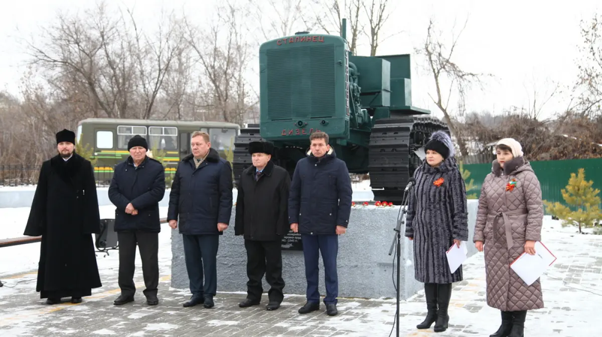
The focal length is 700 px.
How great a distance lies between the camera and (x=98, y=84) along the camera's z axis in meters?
38.9

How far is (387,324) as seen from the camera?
650 cm

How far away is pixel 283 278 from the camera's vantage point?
8.26 m

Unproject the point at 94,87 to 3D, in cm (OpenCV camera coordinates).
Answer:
(-1131, -441, 3828)

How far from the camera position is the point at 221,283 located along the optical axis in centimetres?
848

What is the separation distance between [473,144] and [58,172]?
26349 mm

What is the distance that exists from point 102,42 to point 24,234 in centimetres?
3152

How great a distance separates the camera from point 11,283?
9.30 meters

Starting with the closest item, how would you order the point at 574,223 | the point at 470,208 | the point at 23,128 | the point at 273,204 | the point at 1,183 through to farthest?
the point at 273,204, the point at 470,208, the point at 574,223, the point at 1,183, the point at 23,128

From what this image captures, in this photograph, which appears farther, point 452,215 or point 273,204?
point 273,204

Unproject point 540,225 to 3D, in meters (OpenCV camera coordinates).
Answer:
(1.88, 0.45, 5.50)

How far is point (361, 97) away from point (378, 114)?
0.39 meters

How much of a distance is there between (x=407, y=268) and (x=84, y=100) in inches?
1365

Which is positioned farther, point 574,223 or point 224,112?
point 224,112

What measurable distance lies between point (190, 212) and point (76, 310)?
1.57m

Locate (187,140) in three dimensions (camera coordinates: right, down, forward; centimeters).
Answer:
(-496, -120, 3059)

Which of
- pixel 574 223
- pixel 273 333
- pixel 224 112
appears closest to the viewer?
pixel 273 333

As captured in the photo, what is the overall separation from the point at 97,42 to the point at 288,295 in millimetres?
32471

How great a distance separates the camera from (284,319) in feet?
22.1

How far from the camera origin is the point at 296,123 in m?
10.0

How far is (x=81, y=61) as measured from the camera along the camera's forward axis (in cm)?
3759

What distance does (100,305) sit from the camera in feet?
24.8
